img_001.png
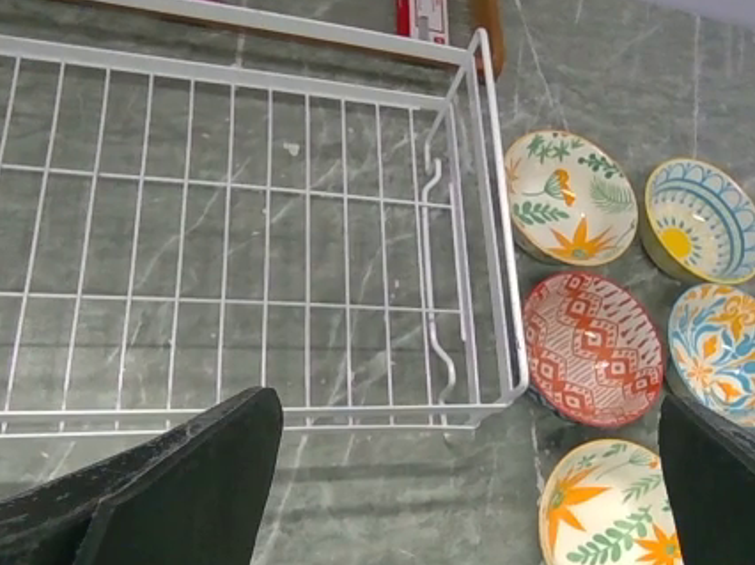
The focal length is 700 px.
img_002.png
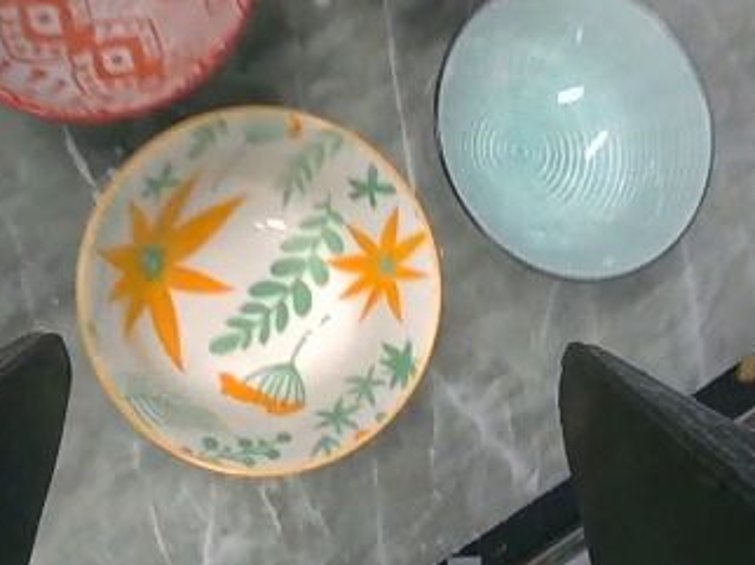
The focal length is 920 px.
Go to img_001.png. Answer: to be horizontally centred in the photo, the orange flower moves left.
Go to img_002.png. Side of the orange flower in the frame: left.
